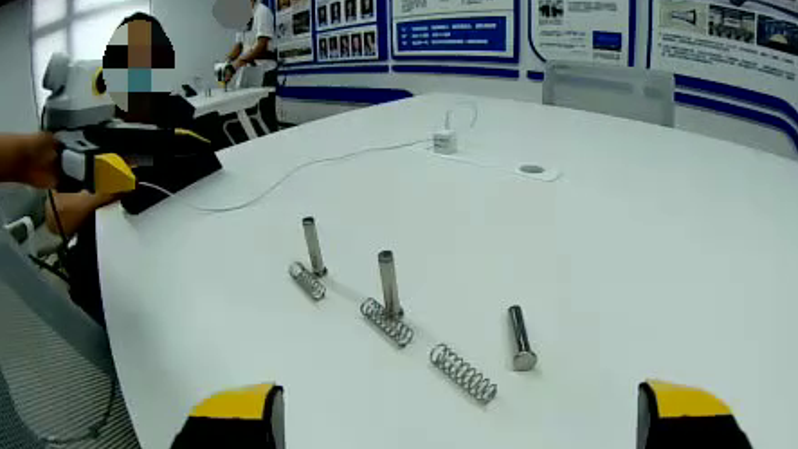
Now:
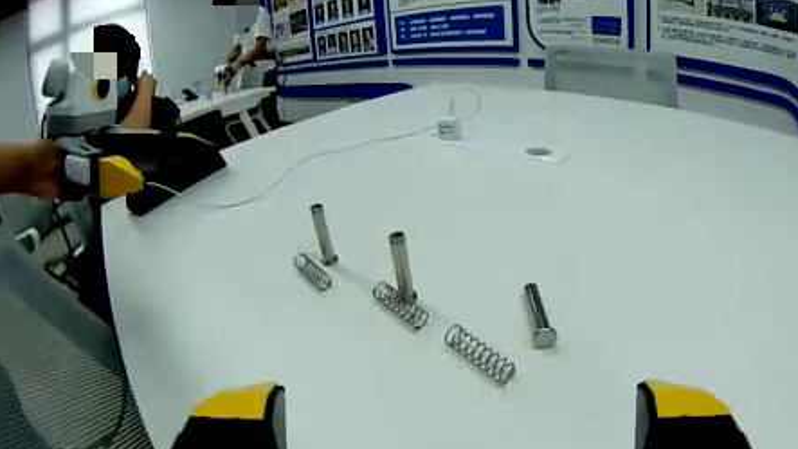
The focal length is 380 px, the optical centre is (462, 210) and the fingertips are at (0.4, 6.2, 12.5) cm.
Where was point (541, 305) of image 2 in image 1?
[523, 328]
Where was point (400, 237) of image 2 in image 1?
[389, 255]
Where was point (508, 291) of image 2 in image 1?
[494, 310]
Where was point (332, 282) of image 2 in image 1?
[325, 292]
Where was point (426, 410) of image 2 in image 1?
[409, 425]
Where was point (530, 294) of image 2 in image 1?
[513, 316]
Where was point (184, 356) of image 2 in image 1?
[174, 359]
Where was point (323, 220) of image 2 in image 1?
[314, 233]
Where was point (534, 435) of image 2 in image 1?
out of view
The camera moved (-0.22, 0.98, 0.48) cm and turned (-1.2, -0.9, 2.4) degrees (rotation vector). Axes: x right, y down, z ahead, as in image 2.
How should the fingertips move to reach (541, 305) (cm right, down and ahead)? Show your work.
In image 1: (523, 328)
Lens distortion: too large to triangulate
Estimated depth ≈ 25.8 cm
Right of the camera ≈ 5.6 cm
Down from the camera ≈ 6.7 cm
From the fingertips = (right, down, depth) - fingertips = (5.6, 6.7, 25.8) - (0.4, 6.2, 12.5) = (5.2, 0.5, 13.3) cm
Would the fingertips close on that exact spot? no
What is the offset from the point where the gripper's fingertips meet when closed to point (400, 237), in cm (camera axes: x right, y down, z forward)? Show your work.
In image 1: (389, 255)
Lens distortion: too large to triangulate
Estimated depth ≈ 27.0 cm
Right of the camera = (x - centre x) · depth / focal length = (400 - 462) · 27.0 / 380 = -4.4 cm
Down from the camera = (y - centre y) · depth / focal length = (237 - 210) · 27.0 / 380 = 1.9 cm
From the fingertips = (right, down, depth) - fingertips = (-4.4, 1.9, 27.0) - (0.4, 6.2, 12.5) = (-4.8, -4.3, 14.5) cm
Would the fingertips close on that exact spot? no
